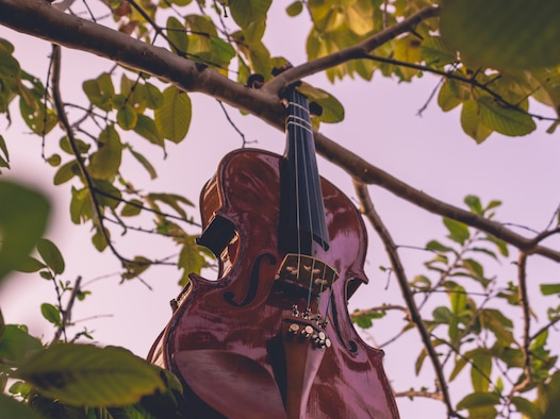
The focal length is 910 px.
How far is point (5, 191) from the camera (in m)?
0.361
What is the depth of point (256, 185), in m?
0.851
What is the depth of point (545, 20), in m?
0.370
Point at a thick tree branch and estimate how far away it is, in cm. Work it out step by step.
Pixel: (347, 51)
Opposite edges: (266, 89), (437, 11)
Size in the image = √((437 - 266)² + (89 - 11)²) = 188 px
True size ≈ 21.6 cm
Distance from the camera = focal length · true size / size in the image = 910 · 21.6 / 188 = 104.6 cm
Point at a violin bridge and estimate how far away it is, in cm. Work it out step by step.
Pixel: (307, 273)
Opposite edges: (280, 266), (335, 280)
Size in the image = √((335 - 280)² + (280 - 266)²) = 57 px
True size ≈ 4.7 cm
Distance from the camera = focal length · true size / size in the image = 910 · 4.7 / 57 = 75.0 cm
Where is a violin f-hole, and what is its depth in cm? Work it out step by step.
Pixel: (254, 281)
Opposite edges: (234, 305), (274, 257)
Size in the image = √((274 - 234)² + (305 - 257)²) = 62 px
True size ≈ 5.0 cm
Distance from the camera = focal length · true size / size in the image = 910 · 5.0 / 62 = 73.4 cm
